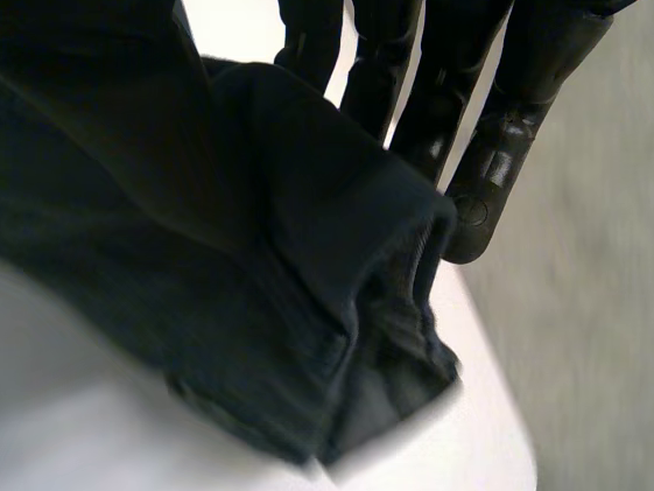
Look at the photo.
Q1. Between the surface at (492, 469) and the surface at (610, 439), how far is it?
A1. The direct distance between the surface at (610, 439) and the surface at (492, 469) works out to 14.4 centimeters.

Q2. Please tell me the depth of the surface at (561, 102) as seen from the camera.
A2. The camera's distance to the surface at (561, 102) comes out to 53.3 centimeters.

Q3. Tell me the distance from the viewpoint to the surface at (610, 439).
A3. The camera sees the surface at (610, 439) at a depth of 55.6 centimeters.

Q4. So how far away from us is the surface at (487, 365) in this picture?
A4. Along the camera's viewing axis, the surface at (487, 365) is 60.9 centimeters out.

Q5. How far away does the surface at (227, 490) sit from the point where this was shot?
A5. The camera depth at the surface at (227, 490) is 36.1 centimeters.

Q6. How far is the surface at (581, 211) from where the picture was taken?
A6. Along the camera's viewing axis, the surface at (581, 211) is 53.9 centimeters out.

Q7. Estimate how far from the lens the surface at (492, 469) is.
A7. Seen from the camera, the surface at (492, 469) lies at a depth of 57.8 centimeters.

